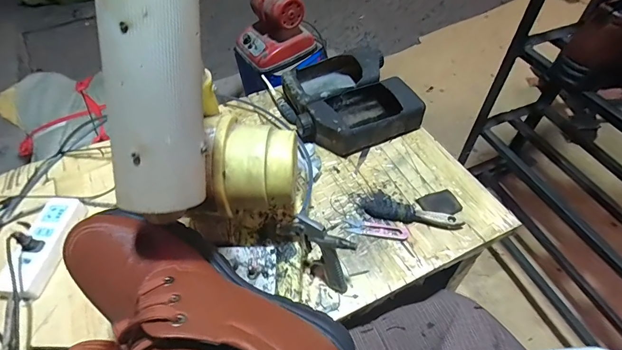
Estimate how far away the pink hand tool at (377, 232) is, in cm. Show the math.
Opposite edges: (348, 224), (409, 233)
Actual span parallel to the image plane ~ 9.9 cm
Span in pixels = sqrt((409 - 348)**2 + (233 - 224)**2) = 62 px
Focal length ~ 340 px
Distance = focal length * actual span / span in pixels = 340 * 9.9 / 62 = 54.3 cm
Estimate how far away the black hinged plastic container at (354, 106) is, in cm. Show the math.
Opposite edges: (288, 122), (401, 79)
Actual span parallel to the image plane ~ 24.6 cm
Span in pixels = sqrt((401 - 288)**2 + (122 - 79)**2) = 121 px
Distance = focal length * actual span / span in pixels = 340 * 24.6 / 121 = 69.1 cm
